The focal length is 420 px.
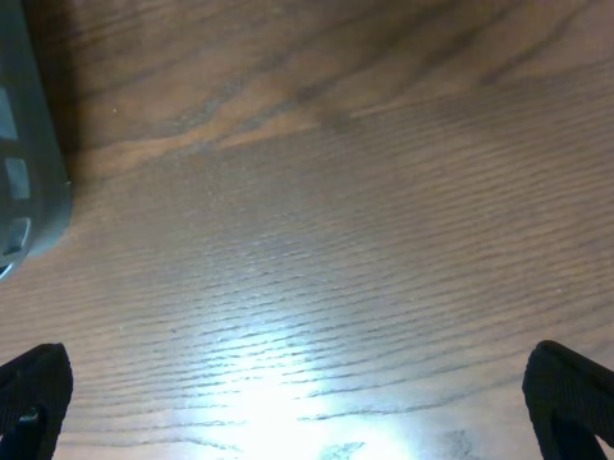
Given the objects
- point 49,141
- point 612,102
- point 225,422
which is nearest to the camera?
point 612,102

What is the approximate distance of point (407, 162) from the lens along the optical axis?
22.0cm

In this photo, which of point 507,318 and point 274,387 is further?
point 274,387

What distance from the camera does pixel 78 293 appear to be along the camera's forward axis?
25.4 centimetres

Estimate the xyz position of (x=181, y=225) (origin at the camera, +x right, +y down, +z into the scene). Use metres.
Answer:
(-0.073, -0.003, 0.241)

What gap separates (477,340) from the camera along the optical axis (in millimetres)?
225

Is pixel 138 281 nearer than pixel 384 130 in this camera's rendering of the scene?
No

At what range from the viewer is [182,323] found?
0.810 ft

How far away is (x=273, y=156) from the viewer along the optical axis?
22.9cm

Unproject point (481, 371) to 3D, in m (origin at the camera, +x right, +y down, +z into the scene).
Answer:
(0.095, 0.077, 0.227)

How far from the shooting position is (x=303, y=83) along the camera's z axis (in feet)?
0.732

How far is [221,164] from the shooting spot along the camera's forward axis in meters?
0.234

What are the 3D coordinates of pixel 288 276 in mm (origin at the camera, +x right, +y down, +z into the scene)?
(-11, 26, 235)

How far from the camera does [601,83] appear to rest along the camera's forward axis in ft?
0.670

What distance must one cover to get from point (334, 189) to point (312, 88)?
56 millimetres

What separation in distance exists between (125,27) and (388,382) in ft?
0.822

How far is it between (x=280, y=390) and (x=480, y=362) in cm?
11.3

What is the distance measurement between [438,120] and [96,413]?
0.270m

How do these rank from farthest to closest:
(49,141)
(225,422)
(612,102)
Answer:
(225,422) > (49,141) > (612,102)

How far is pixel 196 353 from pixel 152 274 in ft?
0.177

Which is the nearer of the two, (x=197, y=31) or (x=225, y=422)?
(x=197, y=31)

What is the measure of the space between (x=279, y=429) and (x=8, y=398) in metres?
0.200

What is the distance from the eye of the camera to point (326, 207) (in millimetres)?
229
